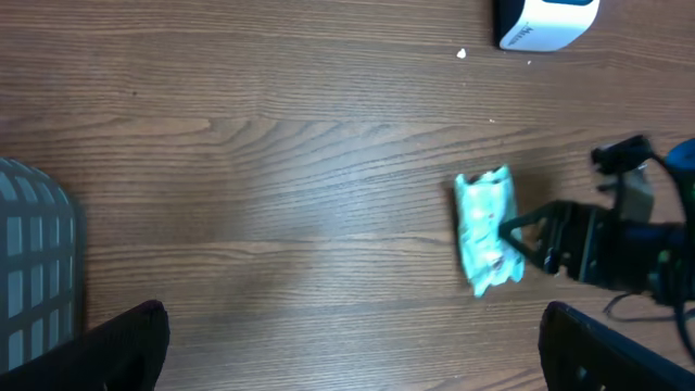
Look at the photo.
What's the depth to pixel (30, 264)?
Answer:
~22.5 cm
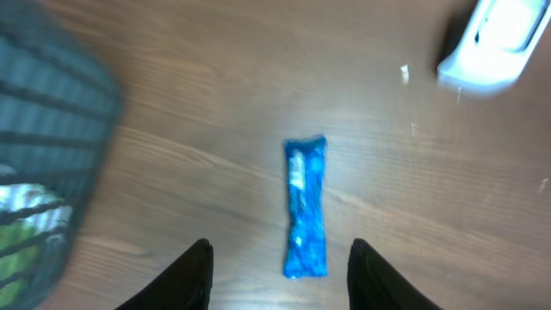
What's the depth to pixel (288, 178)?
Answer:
~39.2 cm
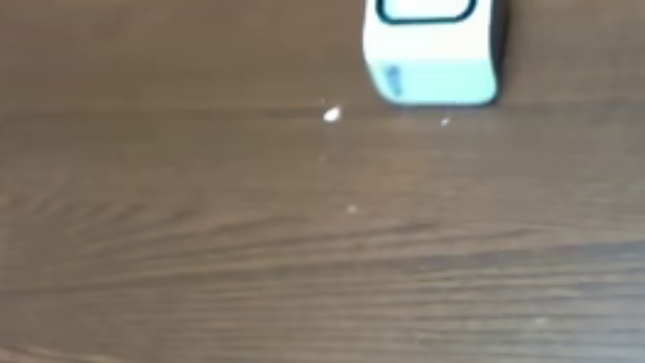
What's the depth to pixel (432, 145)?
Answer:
~55.5 cm
